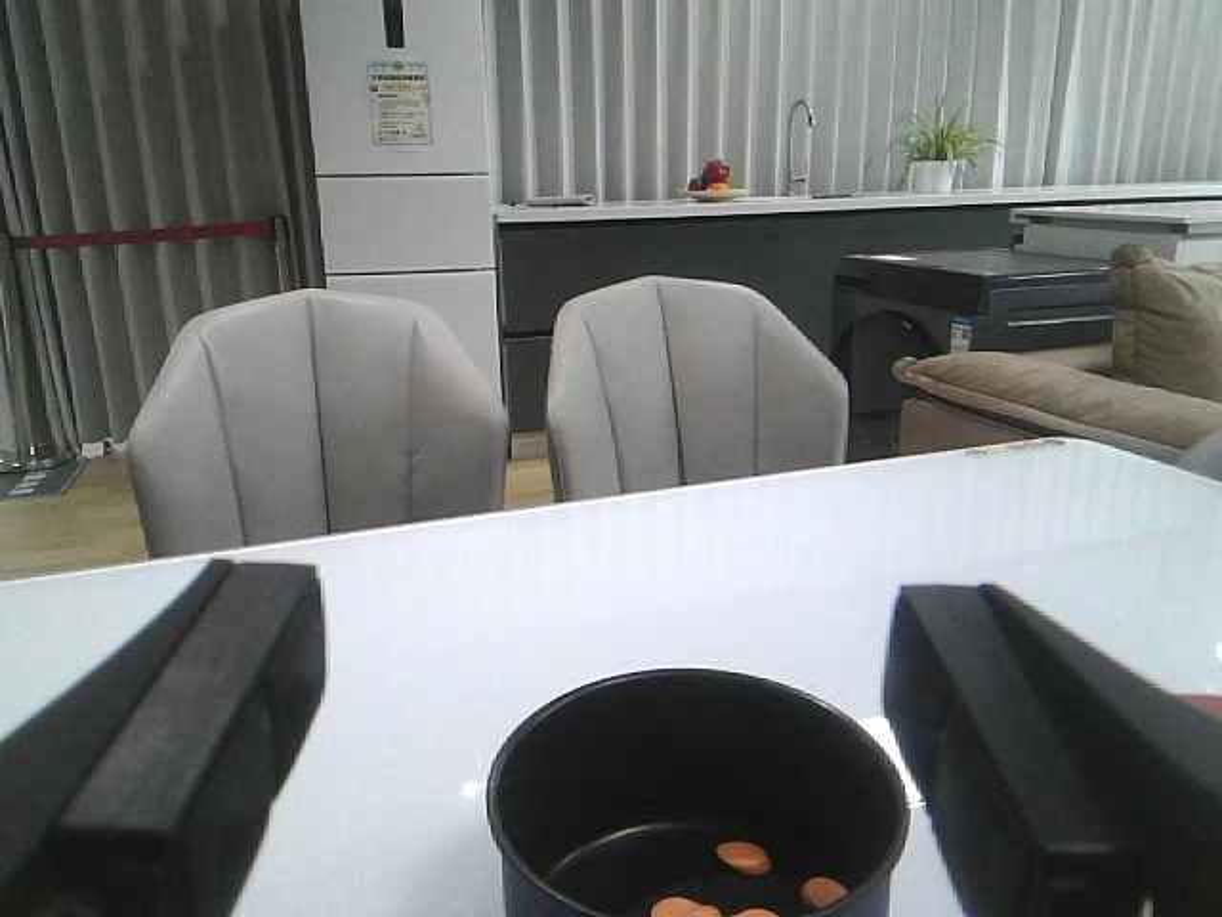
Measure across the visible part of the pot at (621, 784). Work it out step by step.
Actual span ≈ 16.2 cm
Edges: (487, 792), (902, 792)
Apparent span = 902 - 487 = 415 px
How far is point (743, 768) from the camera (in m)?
0.451
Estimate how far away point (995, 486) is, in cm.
97.0
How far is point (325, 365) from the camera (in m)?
1.333
